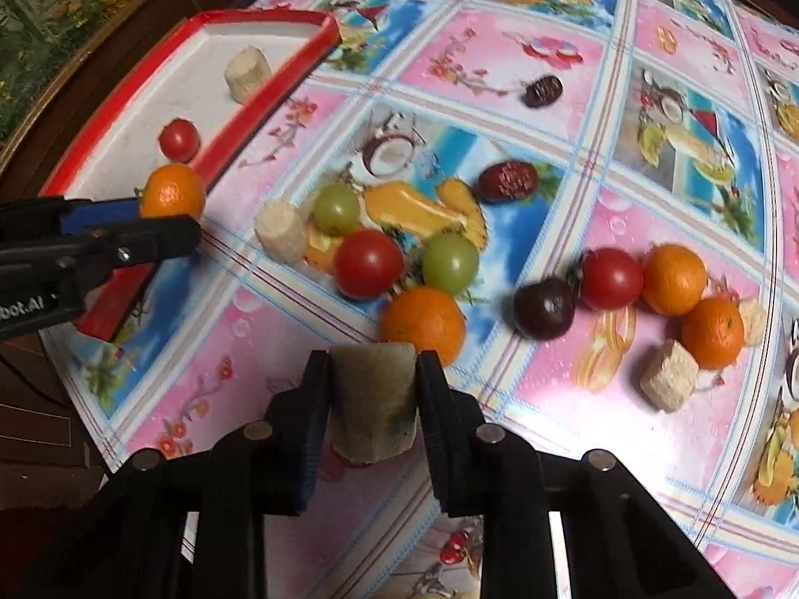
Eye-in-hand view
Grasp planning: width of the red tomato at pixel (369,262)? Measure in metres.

0.028 metres

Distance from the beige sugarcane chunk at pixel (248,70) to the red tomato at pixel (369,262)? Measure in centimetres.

18.2 centimetres

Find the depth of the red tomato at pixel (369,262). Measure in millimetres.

155 millimetres

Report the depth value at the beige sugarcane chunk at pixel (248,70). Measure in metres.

0.231 metres

